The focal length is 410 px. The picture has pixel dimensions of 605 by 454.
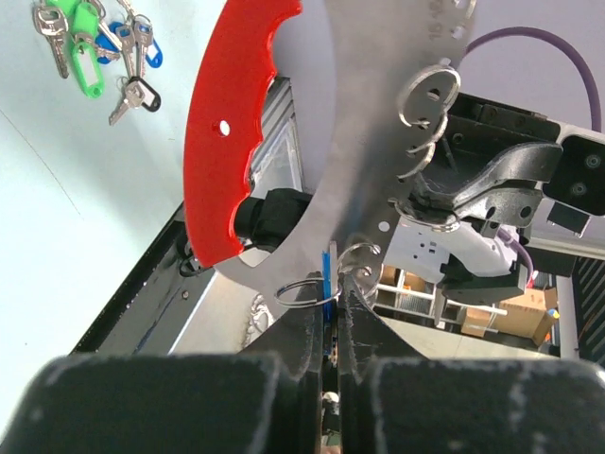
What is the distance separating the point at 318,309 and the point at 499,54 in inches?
26.69

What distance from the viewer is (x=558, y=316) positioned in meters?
4.145

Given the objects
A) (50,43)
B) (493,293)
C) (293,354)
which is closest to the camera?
(293,354)

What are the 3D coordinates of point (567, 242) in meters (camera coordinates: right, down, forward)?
(0.598, 0.035, 0.864)

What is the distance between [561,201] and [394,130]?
166 mm

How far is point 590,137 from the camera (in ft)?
0.754

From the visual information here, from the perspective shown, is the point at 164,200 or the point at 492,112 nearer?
the point at 492,112

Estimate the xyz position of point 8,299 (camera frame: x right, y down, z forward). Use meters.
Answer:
(-0.238, 0.059, 0.350)

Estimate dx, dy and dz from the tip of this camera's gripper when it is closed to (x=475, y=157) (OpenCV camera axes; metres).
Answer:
(0.079, -0.056, 0.057)

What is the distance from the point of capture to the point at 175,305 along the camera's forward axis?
1.847 feet

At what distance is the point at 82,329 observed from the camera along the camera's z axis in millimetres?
430

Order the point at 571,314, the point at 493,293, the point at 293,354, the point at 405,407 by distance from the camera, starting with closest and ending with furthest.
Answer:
the point at 405,407
the point at 293,354
the point at 493,293
the point at 571,314

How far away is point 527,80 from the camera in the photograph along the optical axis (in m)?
0.638

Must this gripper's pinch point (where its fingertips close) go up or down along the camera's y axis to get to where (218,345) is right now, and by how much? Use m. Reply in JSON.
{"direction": "down", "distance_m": 0.187}

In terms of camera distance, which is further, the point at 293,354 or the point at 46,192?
the point at 46,192

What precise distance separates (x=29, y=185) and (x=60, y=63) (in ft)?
0.342

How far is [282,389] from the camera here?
0.042 metres

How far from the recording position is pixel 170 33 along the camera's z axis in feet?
1.539

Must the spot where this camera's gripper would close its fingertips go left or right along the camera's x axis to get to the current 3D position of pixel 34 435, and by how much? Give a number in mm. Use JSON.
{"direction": "left", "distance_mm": 31}

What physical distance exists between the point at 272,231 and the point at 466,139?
36.9 cm

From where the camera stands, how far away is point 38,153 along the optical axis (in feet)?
1.152

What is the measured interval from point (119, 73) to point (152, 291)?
0.251 metres

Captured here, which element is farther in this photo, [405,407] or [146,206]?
[146,206]

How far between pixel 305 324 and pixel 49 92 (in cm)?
35.7

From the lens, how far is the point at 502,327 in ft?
14.482

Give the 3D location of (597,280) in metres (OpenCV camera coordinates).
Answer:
(3.034, 0.550, 3.903)

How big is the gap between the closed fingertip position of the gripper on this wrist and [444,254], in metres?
0.391
